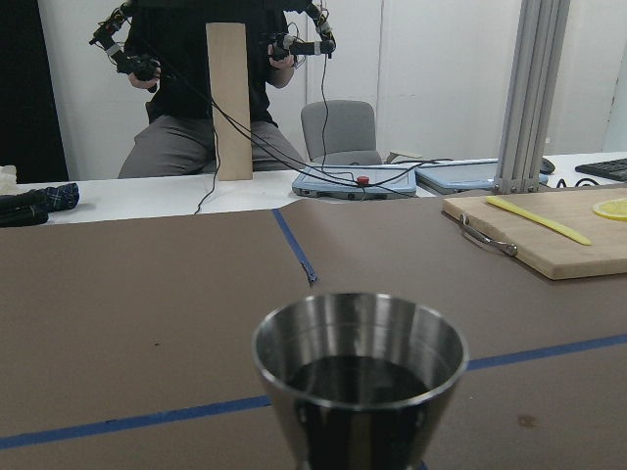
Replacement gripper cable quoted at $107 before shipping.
> Looking at this photo, what's the depth of the jigger at (359, 377)? Use a full sentence.
Along the camera's viewing axis, the jigger at (359, 377) is 7.3 inches out.
> Please tell me the depth of the spot at (180, 179) as seen from the camera. Use a full sentence.
From the viewpoint of this photo, the spot at (180, 179) is 49.4 inches away.
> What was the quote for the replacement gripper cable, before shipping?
$107
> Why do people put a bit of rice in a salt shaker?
The rice soaks up moisture so the salt doesn't clump.
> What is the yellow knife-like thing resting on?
A wooden cutting board
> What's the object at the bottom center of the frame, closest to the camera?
It's a shiny metal cup that flares out toward the rim.
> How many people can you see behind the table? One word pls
One
